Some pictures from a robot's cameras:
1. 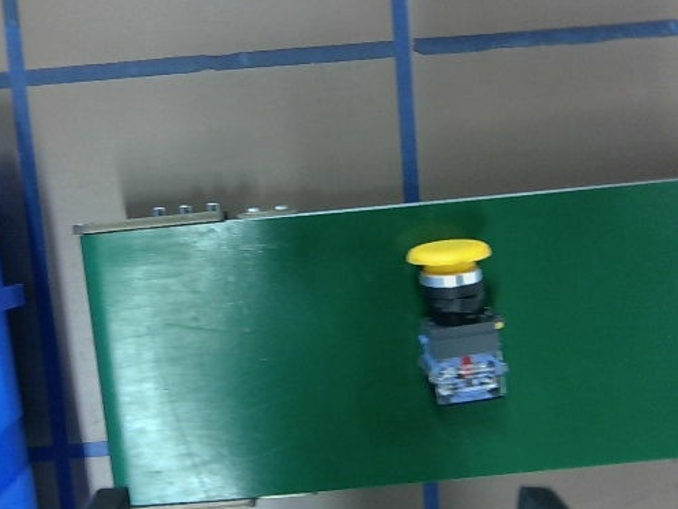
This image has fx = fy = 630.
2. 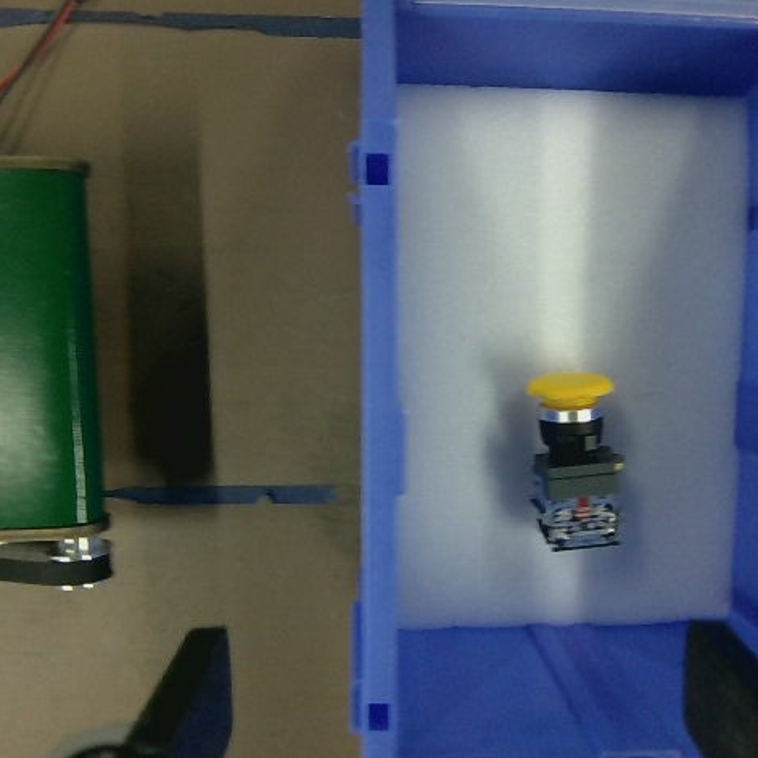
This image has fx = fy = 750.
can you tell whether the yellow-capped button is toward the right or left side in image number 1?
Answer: right
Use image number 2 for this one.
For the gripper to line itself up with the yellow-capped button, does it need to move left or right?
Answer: right
